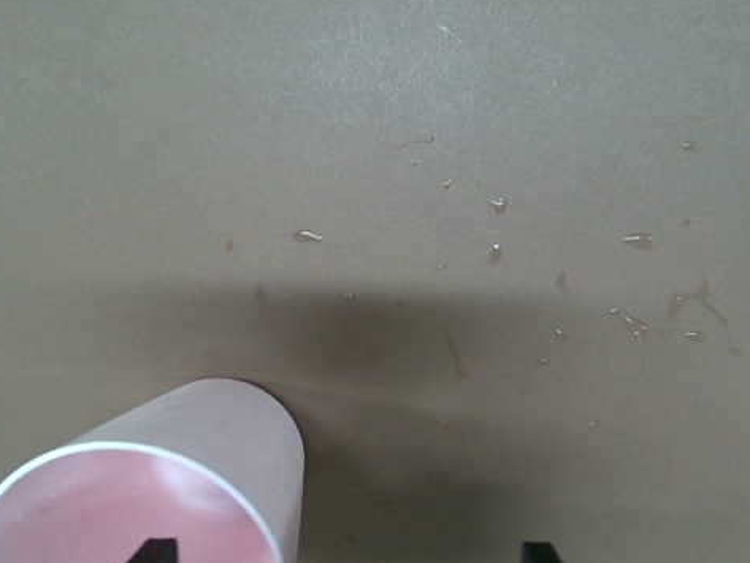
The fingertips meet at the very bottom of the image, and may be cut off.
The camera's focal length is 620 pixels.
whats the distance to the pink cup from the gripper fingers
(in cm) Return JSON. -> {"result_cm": 5.1}
